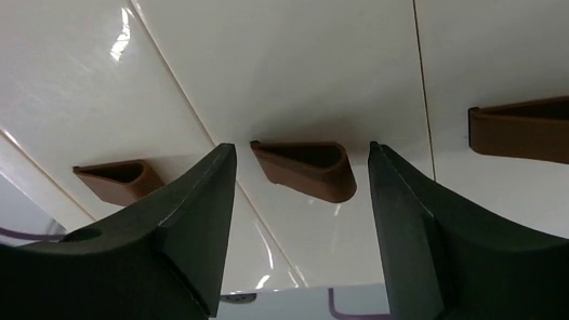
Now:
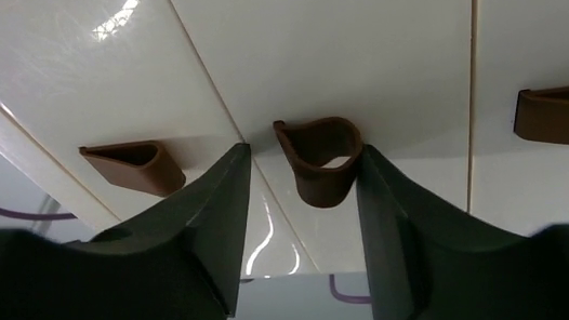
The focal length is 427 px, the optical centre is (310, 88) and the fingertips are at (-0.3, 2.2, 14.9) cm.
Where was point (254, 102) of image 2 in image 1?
[231, 122]
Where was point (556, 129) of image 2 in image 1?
[502, 141]
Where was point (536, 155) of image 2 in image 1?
[490, 168]
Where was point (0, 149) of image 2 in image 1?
[1, 170]
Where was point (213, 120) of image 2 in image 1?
[193, 139]
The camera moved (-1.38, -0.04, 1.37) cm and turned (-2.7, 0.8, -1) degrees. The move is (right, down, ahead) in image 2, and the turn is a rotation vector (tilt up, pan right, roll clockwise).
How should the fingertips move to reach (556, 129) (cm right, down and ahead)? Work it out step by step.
Same point in image 1: (502, 141)
Lens distortion: small
Without the rotation = (502, 141) rotated by (2.7, -0.8, 1) degrees = (493, 124)
Disparity in x = 493 − 556 = -63 px
Pixels from centre = 493 − 310 = 183 px
Depth = (focal length × move right − pixels from centre × move ahead) / disparity = (427 × (-1.38) − 183 × 1.37) / (-63) = (-589.26 − 250.71) / (-63) = -839.97 / (-63) = 13.3 cm
Right of the camera = (x − centre x) × depth / focal length = (556 − 310) × 13.3 / 427 = 7.7 cm
Down from the camera = (y − centre y) × depth / focal length = (129 − 88) × 13.3 / 427 = 1.3 cm
From the fingertips = (right, down, depth) − fingertips = (7.7, 1.3, 13.3) − (-0.3, 2.2, 14.9) = (8.0, -0.9, -1.6) cm
Between the fingers? no
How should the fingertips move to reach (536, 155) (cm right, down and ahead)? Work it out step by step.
Same point in image 1: (490, 168)
Lens distortion: small
Without the rotation = (490, 168) rotated by (2.7, -0.8, 1) degrees = (480, 150)
Disparity in x = 480 − 536 = -56 px
Pixels from centre = 480 − 310 = 170 px
Depth = (focal length × move right − pixels from centre × move ahead) / disparity = (427 × (-1.38) − 170 × 1.37) / (-56) = (-589.26 − 232.9) / (-56) = -822.16 / (-56) = 14.7 cm
Right of the camera = (x − centre x) × depth / focal length = (536 − 310) × 14.7 / 427 = 7.8 cm
Down from the camera = (y − centre y) × depth / focal length = (155 − 88) × 14.7 / 427 = 2.3 cm
From the fingertips = (right, down, depth) − fingertips = (7.8, 2.3, 14.7) − (-0.3, 2.2, 14.9) = (8.1, 0.1, -0.2) cm
Between the fingers? no
